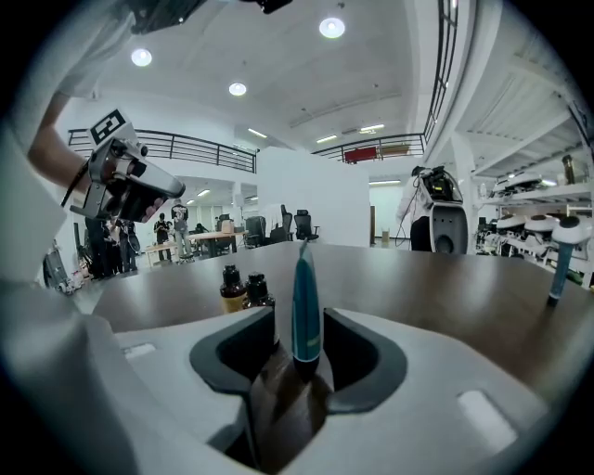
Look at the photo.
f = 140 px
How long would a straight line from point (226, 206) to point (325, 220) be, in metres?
6.371 metres
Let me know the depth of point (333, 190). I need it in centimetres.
353.6 centimetres
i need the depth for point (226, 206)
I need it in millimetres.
7530 millimetres
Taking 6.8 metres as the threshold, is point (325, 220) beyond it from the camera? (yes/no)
No
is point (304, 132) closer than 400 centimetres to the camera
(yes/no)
No
